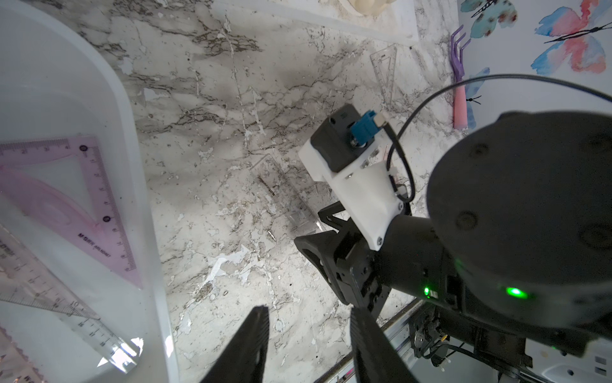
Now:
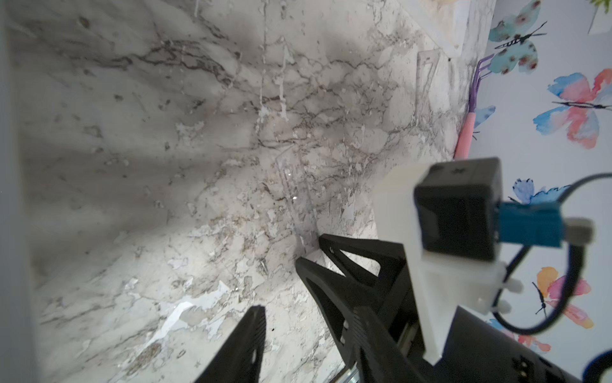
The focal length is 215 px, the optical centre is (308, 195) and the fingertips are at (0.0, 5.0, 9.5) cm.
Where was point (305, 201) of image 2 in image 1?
[293, 186]
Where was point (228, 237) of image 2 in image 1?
[241, 215]
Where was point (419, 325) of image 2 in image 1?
[358, 232]
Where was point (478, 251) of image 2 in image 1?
[351, 156]
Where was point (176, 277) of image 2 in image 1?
[213, 241]
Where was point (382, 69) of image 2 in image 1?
[337, 79]
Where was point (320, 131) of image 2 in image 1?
[293, 136]
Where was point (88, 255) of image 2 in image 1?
[166, 227]
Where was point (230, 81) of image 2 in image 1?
[223, 121]
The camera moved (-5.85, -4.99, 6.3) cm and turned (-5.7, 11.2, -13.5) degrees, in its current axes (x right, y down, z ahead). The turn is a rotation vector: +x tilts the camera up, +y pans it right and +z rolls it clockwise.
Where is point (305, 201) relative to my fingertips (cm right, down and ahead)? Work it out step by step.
In image 1: (293, 186)
Lens distortion: small
With the camera's turn undone = (293, 186) rotated by (5.7, -11.2, 13.5) degrees = (255, 155)
Parallax in x = 255 − 305 = -50 px
Pixels from centre = 255 − 308 = -53 px
Depth = (focal length × move right − pixels from centre × move ahead) / parallax = (215 × (-5.85) − (-53) × 6.3) / (-50) = (-1257.75 − (-333.9)) / (-50) = -923.85 / (-50) = 18.5 cm
Right of the camera = (x − centre x) × depth / focal length = (305 − 308) × 18.5 / 215 = -0.3 cm
Down from the camera = (y − centre y) × depth / focal length = (201 − 195) × 18.5 / 215 = 0.5 cm
From the fingertips = (right, down, depth) − fingertips = (-0.3, 0.5, 18.5) − (0.0, 5.0, 9.5) = (-0.3, -4.5, 9.0) cm
Between the fingers? no
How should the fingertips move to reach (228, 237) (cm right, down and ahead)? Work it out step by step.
In image 1: (241, 215)
Lens distortion: small
With the camera's turn undone = (241, 215) rotated by (5.7, -11.2, 13.5) degrees = (191, 172)
Parallax in y = 172 − 237 = -65 px
Pixels from centre = 172 − 195 = -23 px
Depth = (focal length × move down − pixels from centre × move ahead) / parallax = (215 × (-4.99) − (-23) × 6.3) / (-65) = (-1072.85 − (-144.9)) / (-65) = -927.95 / (-65) = 14.3 cm
Right of the camera ≈ -5.3 cm
Down from the camera ≈ 2.6 cm
From the fingertips = (right, down, depth) − fingertips = (-5.3, 2.6, 14.3) − (0.0, 5.0, 9.5) = (-5.3, -2.4, 4.8) cm
Between the fingers? no
